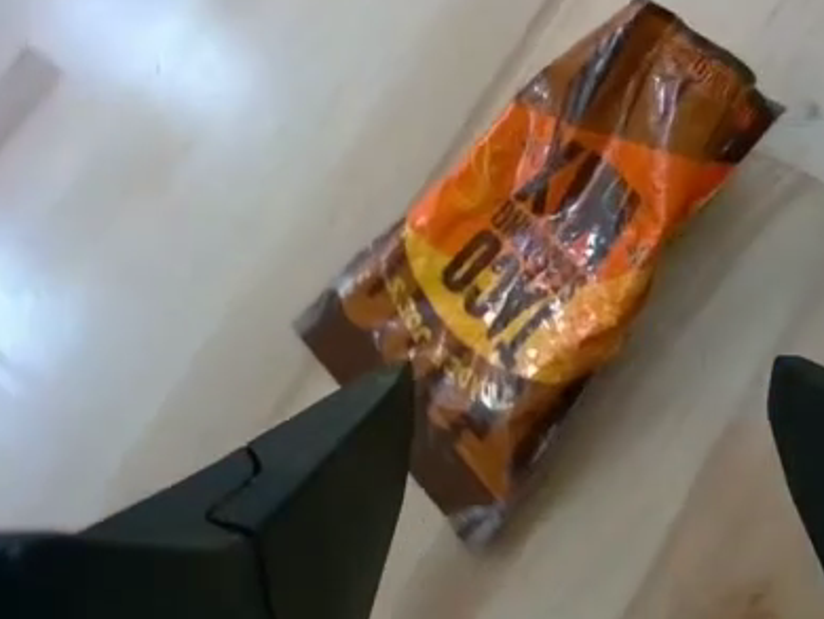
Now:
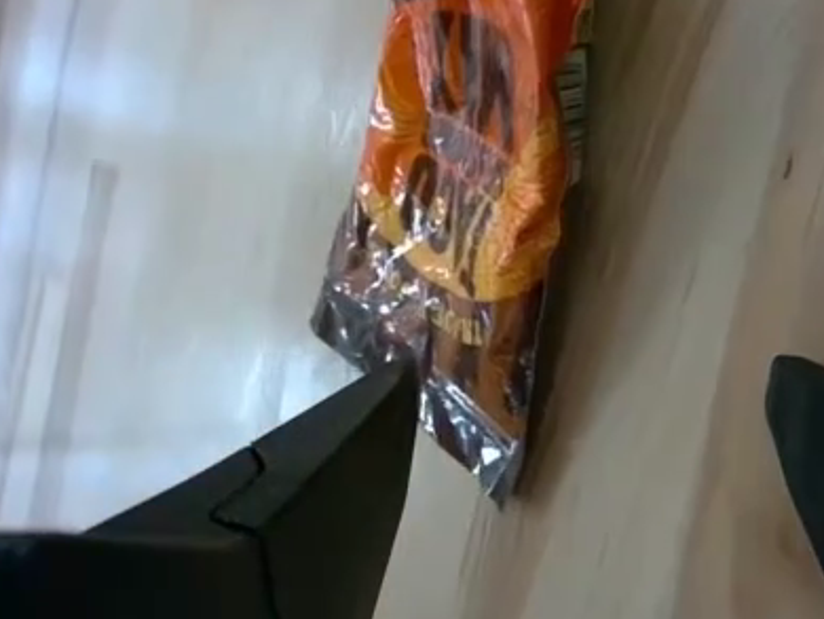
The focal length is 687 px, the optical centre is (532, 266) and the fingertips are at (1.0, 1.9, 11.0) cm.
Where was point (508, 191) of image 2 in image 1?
[579, 300]
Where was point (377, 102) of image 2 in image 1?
[462, 170]
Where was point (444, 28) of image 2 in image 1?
[568, 153]
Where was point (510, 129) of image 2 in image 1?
[602, 257]
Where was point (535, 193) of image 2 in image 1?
[611, 315]
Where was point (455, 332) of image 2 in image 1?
[470, 389]
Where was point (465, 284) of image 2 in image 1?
[501, 354]
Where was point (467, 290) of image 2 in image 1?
[502, 360]
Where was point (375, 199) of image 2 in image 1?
[418, 245]
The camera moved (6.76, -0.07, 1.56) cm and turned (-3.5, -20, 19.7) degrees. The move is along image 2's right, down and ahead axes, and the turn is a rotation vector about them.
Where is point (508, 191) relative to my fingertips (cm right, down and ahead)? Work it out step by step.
Match in image 1: (579, 300)
Lens distortion: small
Without the rotation = (579, 300) rotated by (3.5, 20, -19.7) degrees = (834, 196)
Disparity in x = 834 - 508 = 326 px
Pixels from centre = 834 - 532 = 302 px
Depth = (focal length × move right - pixels from centre × move ahead) / disparity = (687 × 6.76 - 302 × 1.56) / 326 = (4644.12 - 471.12) / 326 = 4173 / 326 = 12.8 cm
Right of the camera = (x - centre x) × depth / focal length = (508 - 532) × 12.8 / 687 = -0.4 cm
Down from the camera = (y - centre y) × depth / focal length = (191 - 266) × 12.8 / 687 = -1.4 cm
Offset = (right, down, depth) - fingertips = (-0.4, -1.4, 12.8) - (1.0, 1.9, 11.0) = (-1.4, -3.3, 1.8) cm
Is that point where the fingertips would close? no
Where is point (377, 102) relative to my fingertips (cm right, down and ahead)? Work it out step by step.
Match in image 1: (462, 170)
Lens distortion: small
Without the rotation = (462, 170) rotated by (3.5, 20, -19.7) degrees = (664, 113)
Disparity in x = 664 - 377 = 287 px
Pixels from centre = 664 - 532 = 132 px
Depth = (focal length × move right - pixels from centre × move ahead) / disparity = (687 × 6.76 - 132 × 1.56) / 287 = (4644.12 - 205.92) / 287 = 4438.2 / 287 = 15.5 cm
Right of the camera = (x - centre x) × depth / focal length = (377 - 532) × 15.5 / 687 = -3.5 cm
Down from the camera = (y - centre y) × depth / focal length = (102 - 266) × 15.5 / 687 = -3.7 cm
Offset = (right, down, depth) - fingertips = (-3.5, -3.7, 15.5) - (1.0, 1.9, 11.0) = (-4.5, -5.6, 4.5) cm
Is that point where the fingertips would close? no
